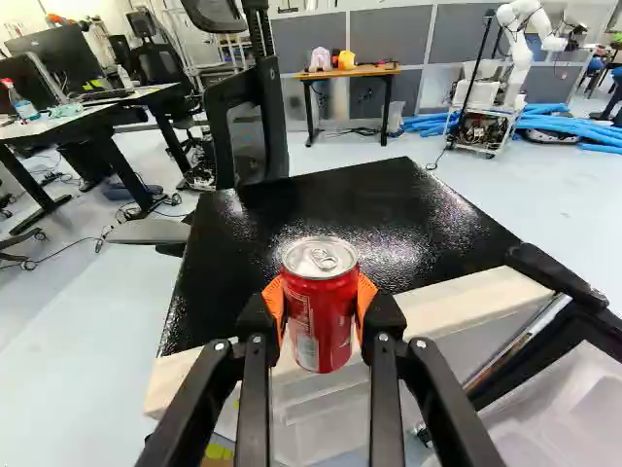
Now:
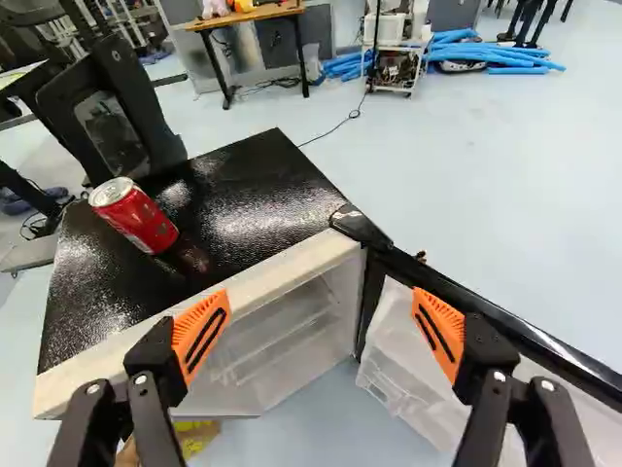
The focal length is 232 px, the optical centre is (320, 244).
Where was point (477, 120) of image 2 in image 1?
[571, 191]
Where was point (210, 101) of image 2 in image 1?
[295, 138]
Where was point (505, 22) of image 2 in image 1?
[599, 103]
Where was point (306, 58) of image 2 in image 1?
[390, 113]
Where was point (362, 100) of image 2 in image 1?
[440, 155]
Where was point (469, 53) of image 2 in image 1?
[561, 126]
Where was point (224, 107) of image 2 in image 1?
[307, 145]
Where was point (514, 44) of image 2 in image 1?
[611, 124]
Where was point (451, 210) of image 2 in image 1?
hidden
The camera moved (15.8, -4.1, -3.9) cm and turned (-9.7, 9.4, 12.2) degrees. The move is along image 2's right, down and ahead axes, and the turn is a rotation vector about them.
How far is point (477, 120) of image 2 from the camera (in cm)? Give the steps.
In image 1: (571, 191)
Lens distortion: too large to triangulate
Depth by eye: about 195.6 cm
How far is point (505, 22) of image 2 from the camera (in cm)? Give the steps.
In image 1: (599, 103)
Lens distortion: too large to triangulate
Depth by eye: about 342.1 cm
